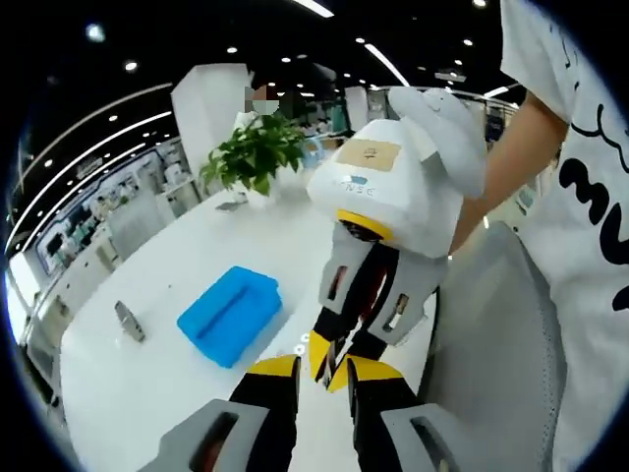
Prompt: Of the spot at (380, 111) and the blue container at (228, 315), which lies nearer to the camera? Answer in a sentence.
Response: The blue container at (228, 315) is in front.

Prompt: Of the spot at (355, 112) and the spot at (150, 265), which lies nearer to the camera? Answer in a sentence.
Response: The spot at (150, 265) is in front.

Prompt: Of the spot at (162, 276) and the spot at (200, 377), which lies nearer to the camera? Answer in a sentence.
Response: The spot at (200, 377) is in front.

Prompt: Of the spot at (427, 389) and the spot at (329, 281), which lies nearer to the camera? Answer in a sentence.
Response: The spot at (329, 281) is in front.

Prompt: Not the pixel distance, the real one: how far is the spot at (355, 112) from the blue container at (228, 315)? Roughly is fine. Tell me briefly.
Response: roughly 6.88 m

